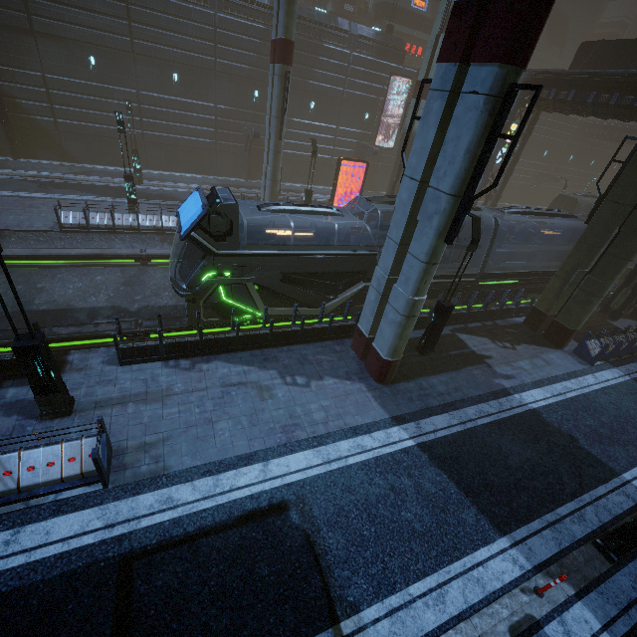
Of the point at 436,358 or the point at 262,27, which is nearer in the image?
the point at 436,358

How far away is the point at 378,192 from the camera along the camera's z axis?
38.3 m

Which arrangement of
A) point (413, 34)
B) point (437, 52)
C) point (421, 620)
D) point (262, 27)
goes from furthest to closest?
1. point (413, 34)
2. point (262, 27)
3. point (437, 52)
4. point (421, 620)

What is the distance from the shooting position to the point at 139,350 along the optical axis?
32.9 feet

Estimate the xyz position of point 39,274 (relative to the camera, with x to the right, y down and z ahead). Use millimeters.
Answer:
(-13217, -2097, 15078)

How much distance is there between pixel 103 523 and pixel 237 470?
9.33 ft

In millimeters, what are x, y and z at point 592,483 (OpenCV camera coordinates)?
(8233, 4946, 9562)

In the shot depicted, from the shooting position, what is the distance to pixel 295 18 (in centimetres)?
1666

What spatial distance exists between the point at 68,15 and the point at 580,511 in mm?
38109

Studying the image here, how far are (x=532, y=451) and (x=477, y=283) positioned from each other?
922cm

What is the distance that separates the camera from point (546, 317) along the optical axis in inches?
623

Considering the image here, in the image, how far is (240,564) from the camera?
254 inches

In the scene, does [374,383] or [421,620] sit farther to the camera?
[374,383]

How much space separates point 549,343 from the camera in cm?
1591

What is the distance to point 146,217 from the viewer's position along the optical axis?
727 inches

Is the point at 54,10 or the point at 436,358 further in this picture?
the point at 54,10

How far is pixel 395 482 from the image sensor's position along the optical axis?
334 inches

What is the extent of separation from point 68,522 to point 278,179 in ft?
65.3

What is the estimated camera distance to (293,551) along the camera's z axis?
6.80 meters

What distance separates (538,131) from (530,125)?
76.6 ft

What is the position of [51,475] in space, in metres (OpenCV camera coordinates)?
(-5.75, 3.37, 6.85)

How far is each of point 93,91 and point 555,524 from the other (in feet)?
120

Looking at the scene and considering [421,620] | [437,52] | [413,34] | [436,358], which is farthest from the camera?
[413,34]
